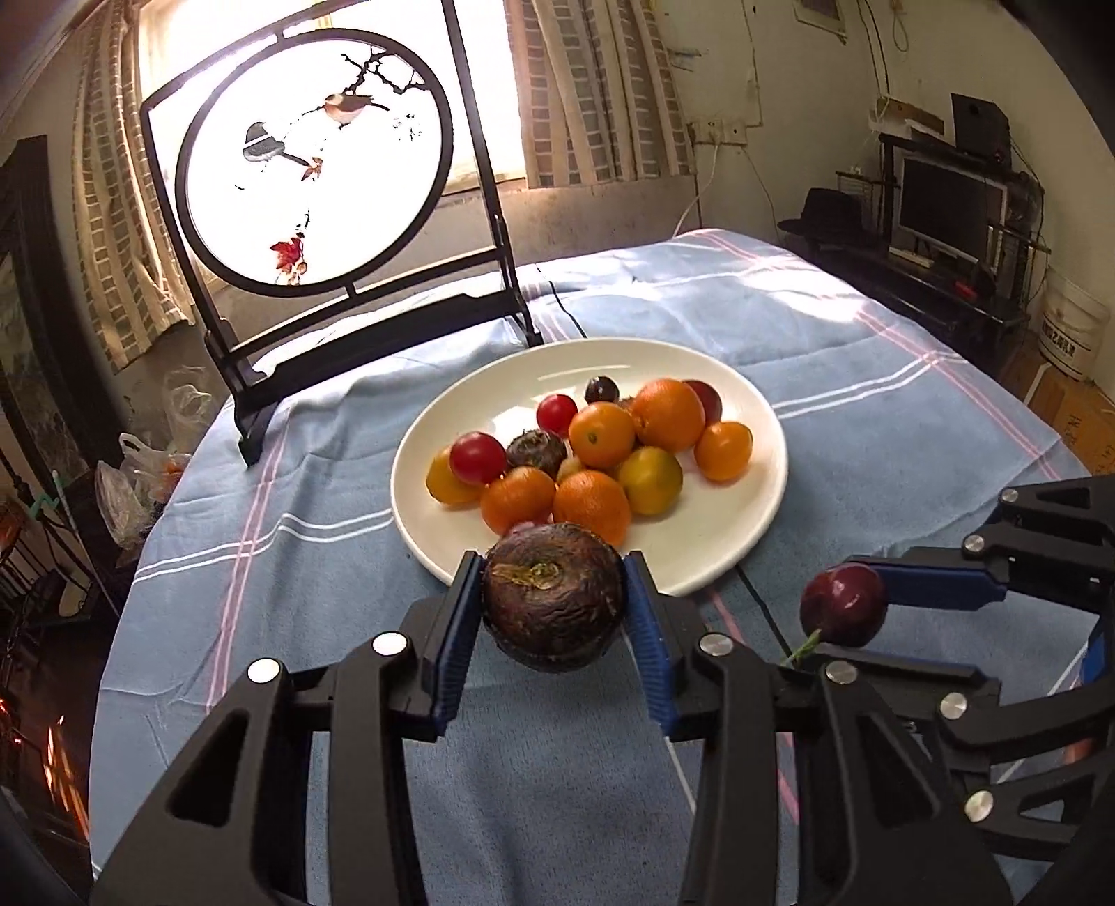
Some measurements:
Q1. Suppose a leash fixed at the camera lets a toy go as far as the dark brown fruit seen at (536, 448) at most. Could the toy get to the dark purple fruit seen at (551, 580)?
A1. yes

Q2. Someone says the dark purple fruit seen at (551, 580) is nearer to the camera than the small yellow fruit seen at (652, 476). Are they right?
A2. yes

